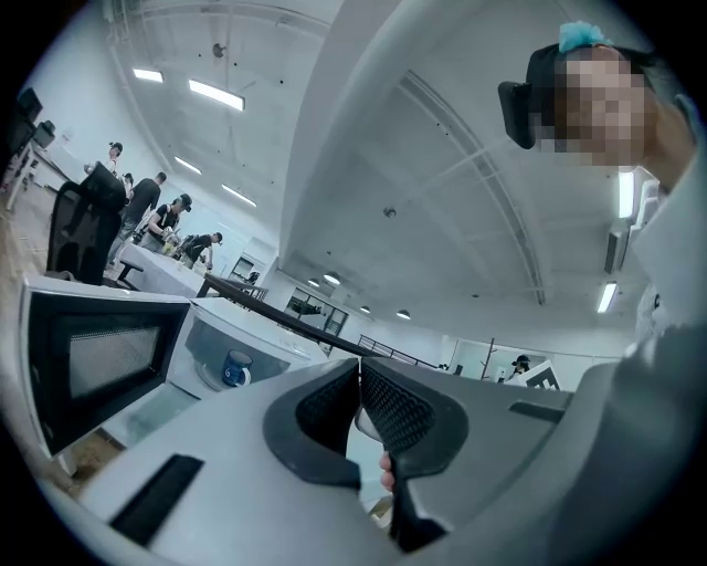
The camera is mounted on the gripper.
The depth of pixel [302, 196] is 1.8 metres.
Of pixel [467, 165] and pixel [409, 375], the one in front from the camera's view is pixel [409, 375].
Ranking pixel [256, 311] and pixel [329, 313] by depth, the farther comes out as pixel [329, 313].
Measured from the camera, pixel [417, 327] is 6.5 metres away.
Pixel [367, 146] is at a depth of 2.1 metres.
